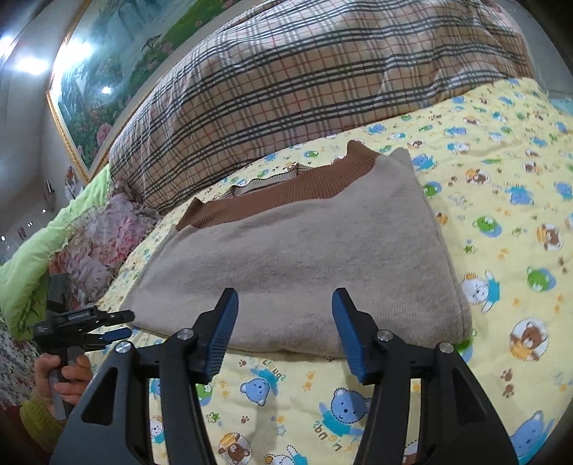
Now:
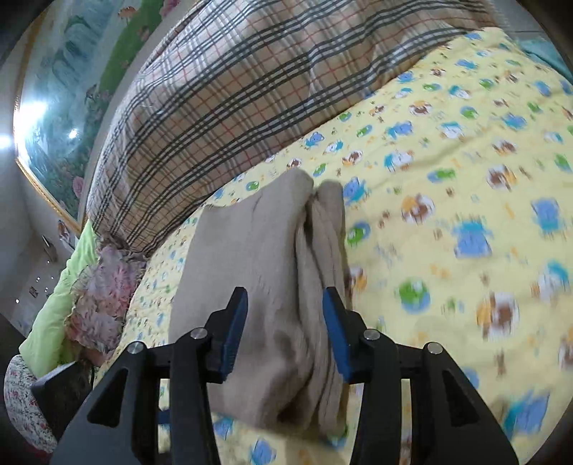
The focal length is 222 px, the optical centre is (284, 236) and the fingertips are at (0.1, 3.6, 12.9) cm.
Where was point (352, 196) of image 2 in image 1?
[422, 165]
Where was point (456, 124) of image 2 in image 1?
[499, 134]
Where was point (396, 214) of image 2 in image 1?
[462, 179]
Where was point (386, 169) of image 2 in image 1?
[450, 151]
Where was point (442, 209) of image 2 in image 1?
[495, 179]
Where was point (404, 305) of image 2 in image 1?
[483, 231]
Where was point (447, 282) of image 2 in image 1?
[509, 216]
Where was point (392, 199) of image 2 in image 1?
[457, 170]
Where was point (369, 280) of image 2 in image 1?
[449, 216]
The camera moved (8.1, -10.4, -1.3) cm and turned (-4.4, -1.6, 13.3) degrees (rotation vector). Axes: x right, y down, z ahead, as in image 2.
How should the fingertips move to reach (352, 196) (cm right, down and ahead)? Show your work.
In image 1: (422, 165)
Lens distortion: too large to triangulate
Estimated depth ≈ 23.7 cm
Right of the camera ≈ 7.5 cm
Down from the camera ≈ -4.5 cm
From the fingertips = (right, down, depth) - fingertips = (7.5, -4.5, 23.7) - (0.1, 3.6, 12.9) = (7.4, -8.1, 10.8) cm
Between the fingers? no
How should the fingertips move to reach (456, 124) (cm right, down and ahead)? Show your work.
In image 1: (499, 134)
Lens distortion: too large to triangulate
Estimated depth ≈ 16.8 cm
Right of the camera ≈ 19.3 cm
Down from the camera ≈ -12.5 cm
From the fingertips = (right, down, depth) - fingertips = (19.3, -12.5, 16.8) - (0.1, 3.6, 12.9) = (19.2, -16.1, 3.9) cm
Between the fingers? no
